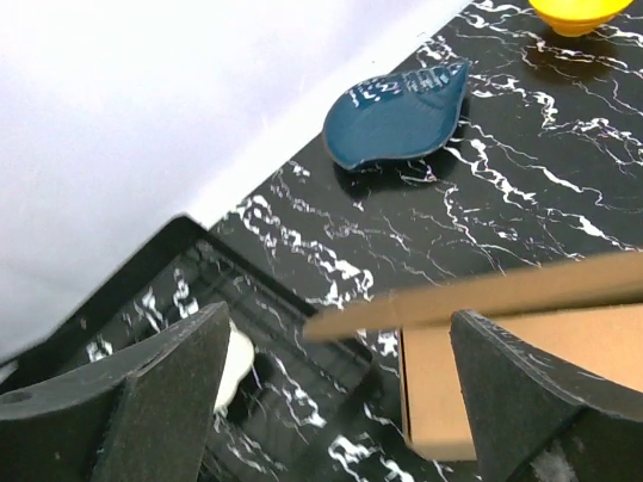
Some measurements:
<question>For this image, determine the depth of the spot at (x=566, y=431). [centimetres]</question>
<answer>about 7.5 centimetres</answer>
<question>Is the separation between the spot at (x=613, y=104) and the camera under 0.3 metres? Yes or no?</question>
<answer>no</answer>
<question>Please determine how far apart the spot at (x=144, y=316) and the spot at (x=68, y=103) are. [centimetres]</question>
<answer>about 23.7 centimetres</answer>
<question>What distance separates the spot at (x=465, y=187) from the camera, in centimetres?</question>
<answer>about 51.9 centimetres</answer>
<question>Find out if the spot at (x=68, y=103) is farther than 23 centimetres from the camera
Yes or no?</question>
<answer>yes</answer>
